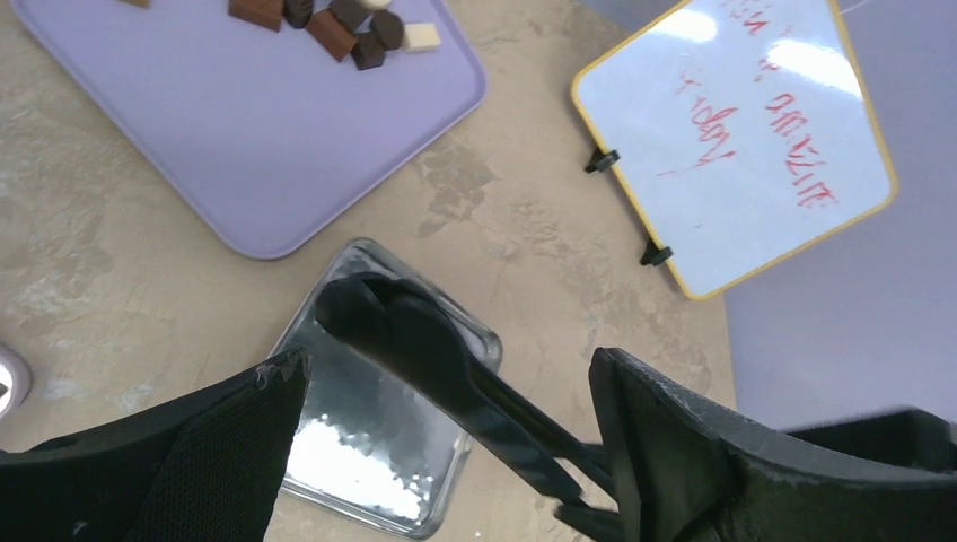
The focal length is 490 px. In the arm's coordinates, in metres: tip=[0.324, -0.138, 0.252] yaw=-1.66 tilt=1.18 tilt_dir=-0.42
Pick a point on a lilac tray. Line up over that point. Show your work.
Lilac tray: pixel (273, 130)
Going straight down, the gripper lands at: (460, 357)
Error right in the image: about -0.008 m
Error up in the image: about 0.177 m
Image right, in the arm's axes = (cos(yaw), sin(yaw)) = (cos(-1.66), sin(-1.66)) = (-0.089, -0.996)
Image up, in the arm's axes = (-sin(yaw), cos(yaw)) = (0.996, -0.089)
Move = error right * image right + error up * image up = -0.008 * (-0.089, -0.996) + 0.177 * (0.996, -0.089) = (0.177, -0.008) m
New position = tip + move = (0.324, -0.138) + (0.177, -0.008) = (0.501, -0.146) m
Length of the move = sqrt(0.177^2 + (-0.008)^2) = 0.177 m
Lined up already (within 0.02 m)? 0.177 >= 0.02, so no
